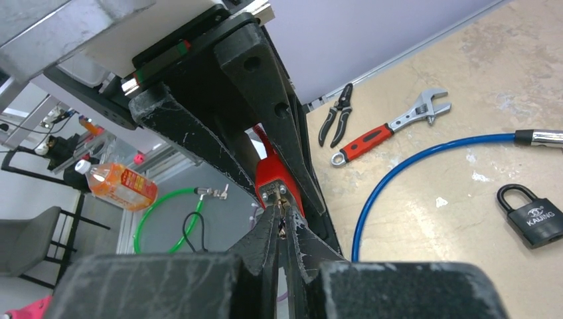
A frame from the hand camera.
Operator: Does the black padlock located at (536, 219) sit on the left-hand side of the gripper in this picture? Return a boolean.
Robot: false
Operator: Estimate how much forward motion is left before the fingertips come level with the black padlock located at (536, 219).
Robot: 11.8 centimeters along the approach axis.
